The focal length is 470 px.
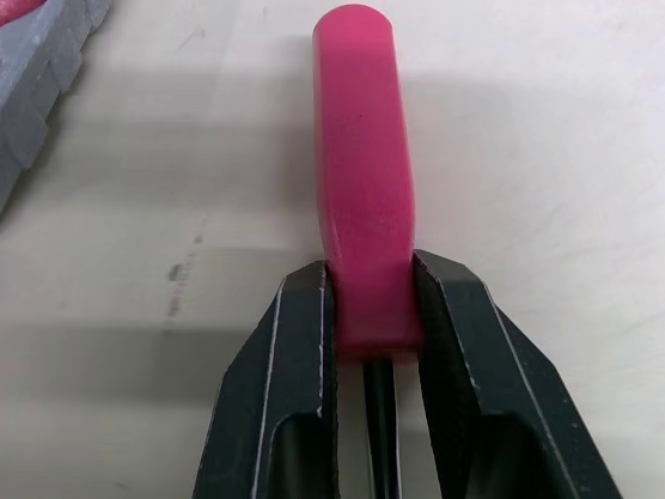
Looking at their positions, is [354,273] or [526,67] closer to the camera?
[354,273]

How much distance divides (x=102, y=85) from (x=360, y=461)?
0.117 meters

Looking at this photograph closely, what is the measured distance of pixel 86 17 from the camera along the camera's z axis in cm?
12.4

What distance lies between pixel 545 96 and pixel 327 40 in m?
0.067

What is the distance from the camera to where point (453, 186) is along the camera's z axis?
0.387 ft

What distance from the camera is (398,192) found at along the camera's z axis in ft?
0.313

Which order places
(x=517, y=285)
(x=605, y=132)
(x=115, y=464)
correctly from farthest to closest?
(x=605, y=132) > (x=517, y=285) > (x=115, y=464)

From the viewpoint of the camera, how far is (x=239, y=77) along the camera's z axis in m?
0.132

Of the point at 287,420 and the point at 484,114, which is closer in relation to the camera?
the point at 287,420

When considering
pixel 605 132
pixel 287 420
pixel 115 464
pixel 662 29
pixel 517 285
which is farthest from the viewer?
pixel 662 29

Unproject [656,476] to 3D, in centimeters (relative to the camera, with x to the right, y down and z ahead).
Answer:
(6.2, 4.3, 9.0)

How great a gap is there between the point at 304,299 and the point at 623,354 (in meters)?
0.073

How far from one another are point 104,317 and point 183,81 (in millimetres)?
69

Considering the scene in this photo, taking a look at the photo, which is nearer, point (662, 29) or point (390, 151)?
point (390, 151)

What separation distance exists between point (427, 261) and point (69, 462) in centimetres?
7.7

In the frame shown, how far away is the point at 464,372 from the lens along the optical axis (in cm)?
6.3

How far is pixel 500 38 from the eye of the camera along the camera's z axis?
146mm

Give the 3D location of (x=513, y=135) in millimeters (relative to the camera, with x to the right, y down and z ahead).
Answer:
(49, -31, 127)

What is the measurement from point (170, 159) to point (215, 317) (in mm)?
45

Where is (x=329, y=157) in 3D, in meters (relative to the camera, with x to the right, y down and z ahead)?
(-0.001, -0.020, 0.098)

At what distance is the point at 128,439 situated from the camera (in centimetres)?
8.9

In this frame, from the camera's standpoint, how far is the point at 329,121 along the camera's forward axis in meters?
0.102

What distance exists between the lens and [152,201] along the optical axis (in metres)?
0.113
